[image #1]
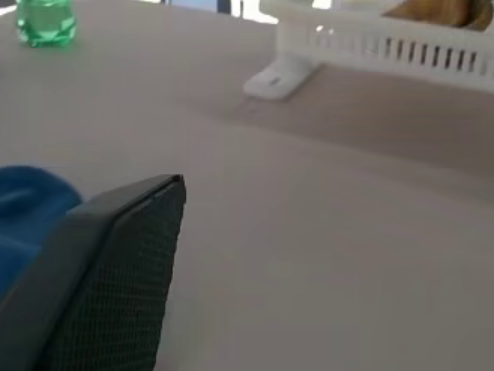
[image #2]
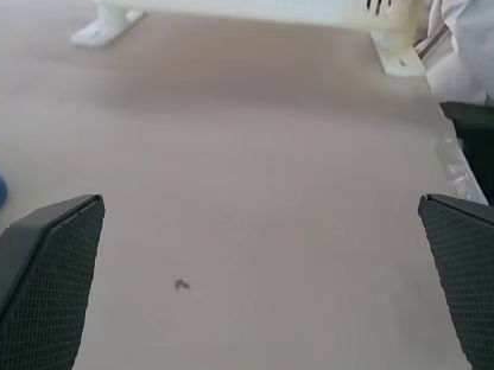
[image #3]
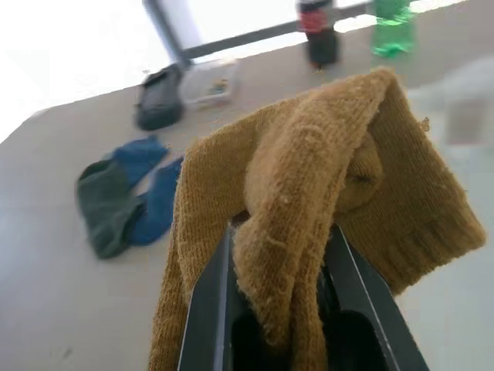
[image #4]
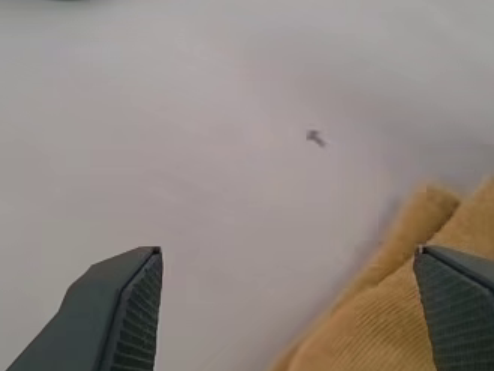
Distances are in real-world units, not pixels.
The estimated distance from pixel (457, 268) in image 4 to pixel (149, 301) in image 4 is 4.8 centimeters.
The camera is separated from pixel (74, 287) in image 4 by 8.1 centimeters.
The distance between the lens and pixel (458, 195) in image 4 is 23.9 centimeters.
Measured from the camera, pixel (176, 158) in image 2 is 33.2 centimeters away.
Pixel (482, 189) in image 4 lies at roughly 21.4 centimeters from the camera.
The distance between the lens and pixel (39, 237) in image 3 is 45.2 centimeters.
